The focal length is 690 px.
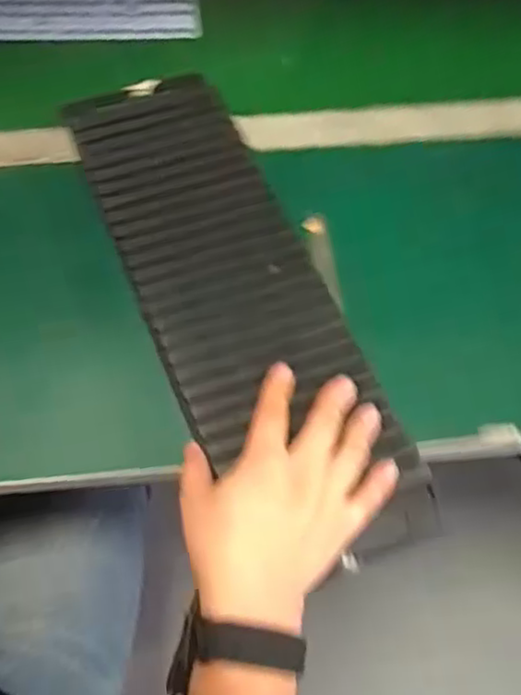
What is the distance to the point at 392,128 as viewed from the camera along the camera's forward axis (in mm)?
682

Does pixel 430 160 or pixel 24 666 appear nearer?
pixel 24 666

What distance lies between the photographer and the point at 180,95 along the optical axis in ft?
2.06

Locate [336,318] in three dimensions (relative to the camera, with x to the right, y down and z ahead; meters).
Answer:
(0.054, -0.020, 0.525)

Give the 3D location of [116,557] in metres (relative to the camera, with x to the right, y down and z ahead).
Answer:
(-0.140, 0.203, 0.642)

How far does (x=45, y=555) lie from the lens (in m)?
0.63

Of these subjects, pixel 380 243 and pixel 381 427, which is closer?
pixel 381 427

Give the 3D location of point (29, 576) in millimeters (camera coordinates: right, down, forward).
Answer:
(-219, 216, 614)

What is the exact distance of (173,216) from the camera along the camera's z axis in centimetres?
55.9

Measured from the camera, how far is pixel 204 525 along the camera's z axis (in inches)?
16.50

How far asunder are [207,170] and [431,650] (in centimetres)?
117.0

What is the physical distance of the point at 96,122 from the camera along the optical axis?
612 mm

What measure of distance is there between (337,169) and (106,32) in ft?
0.96

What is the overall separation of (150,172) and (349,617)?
1193 millimetres

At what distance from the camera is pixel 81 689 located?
56.0cm

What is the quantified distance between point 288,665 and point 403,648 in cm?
115.2

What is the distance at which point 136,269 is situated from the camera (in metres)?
0.53

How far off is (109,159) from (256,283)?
172 mm

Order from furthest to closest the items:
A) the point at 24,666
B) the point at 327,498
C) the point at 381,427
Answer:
1. the point at 24,666
2. the point at 381,427
3. the point at 327,498

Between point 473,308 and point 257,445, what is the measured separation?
0.28m

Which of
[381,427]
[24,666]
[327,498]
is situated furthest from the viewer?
[24,666]

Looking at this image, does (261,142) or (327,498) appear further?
(261,142)

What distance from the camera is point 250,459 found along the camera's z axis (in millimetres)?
437
